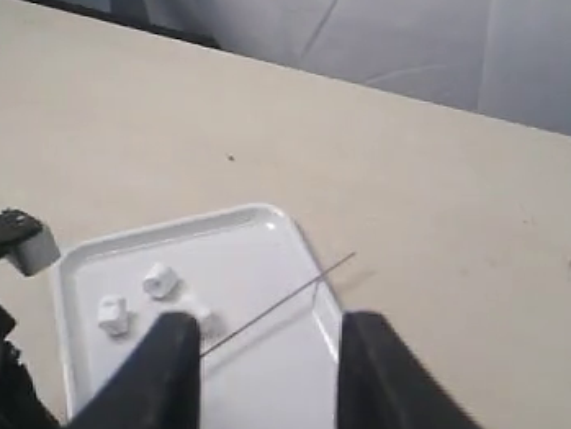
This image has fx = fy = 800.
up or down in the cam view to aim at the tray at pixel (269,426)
down
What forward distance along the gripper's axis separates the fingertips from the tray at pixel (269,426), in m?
0.317 m
